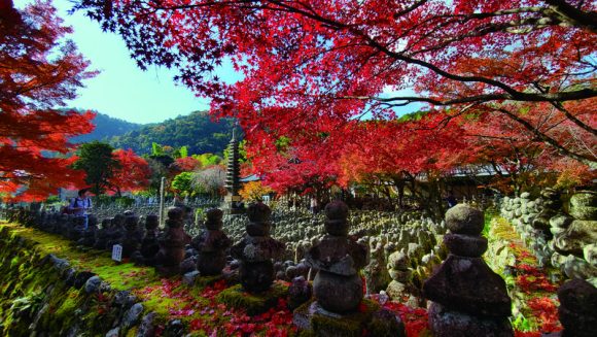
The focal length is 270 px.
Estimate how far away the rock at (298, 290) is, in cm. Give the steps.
Edges: (297, 276), (297, 307)
Physical size ≈ 30.5 cm
Size in pixels = 307 - 276 = 31 px
Distance from the camera = focal length * physical size / size in pixels = 270 * 30.5 / 31 = 265.6 cm
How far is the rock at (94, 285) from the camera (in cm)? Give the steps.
Edges: (84, 284), (101, 284)
Physical size ≈ 23.4 cm
Size in pixels = 101 - 84 = 17 px
Distance from the camera = focal length * physical size / size in pixels = 270 * 23.4 / 17 = 371.6 cm
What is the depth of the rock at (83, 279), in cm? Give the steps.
Edges: (73, 286), (90, 271)
Physical size ≈ 34.4 cm
Size in pixels = sqrt((90 - 73)^2 + (286 - 271)^2) = 23 px
Distance from the camera = focal length * physical size / size in pixels = 270 * 34.4 / 23 = 403.8 cm
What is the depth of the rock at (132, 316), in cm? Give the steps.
Edges: (139, 302), (125, 328)
Physical size ≈ 31.5 cm
Size in pixels = sqrt((139 - 125)^2 + (328 - 302)^2) = 30 px
Distance from the camera = focal length * physical size / size in pixels = 270 * 31.5 / 30 = 283.5 cm
